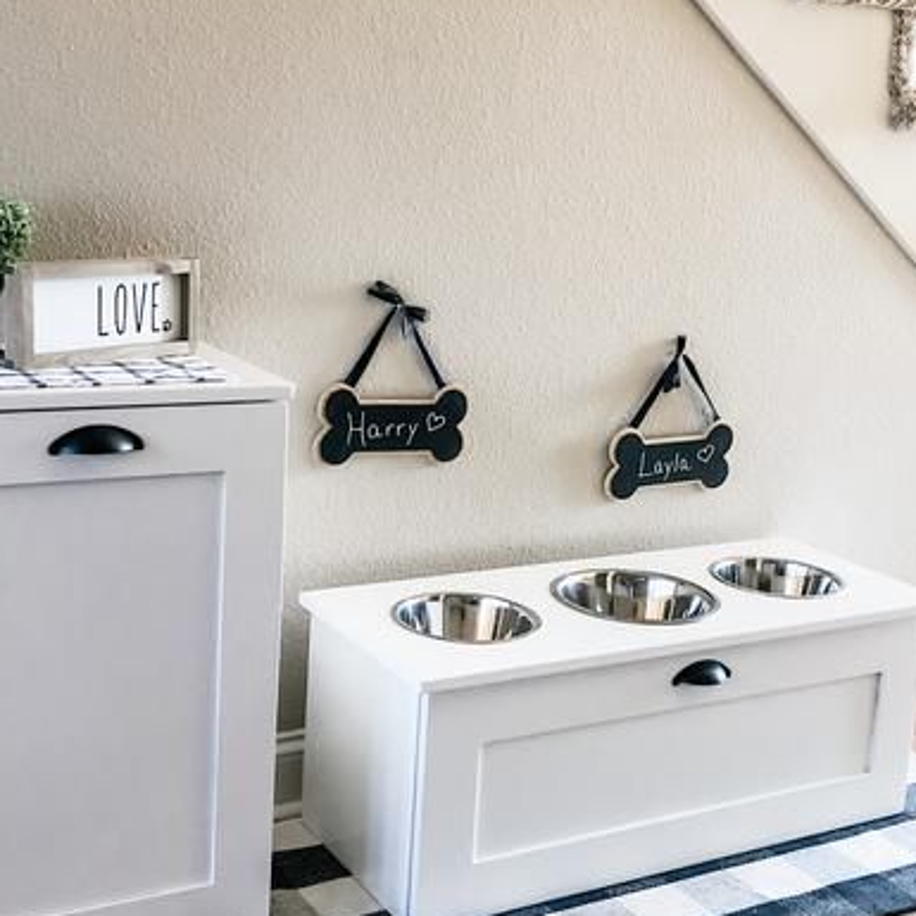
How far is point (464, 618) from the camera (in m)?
2.398
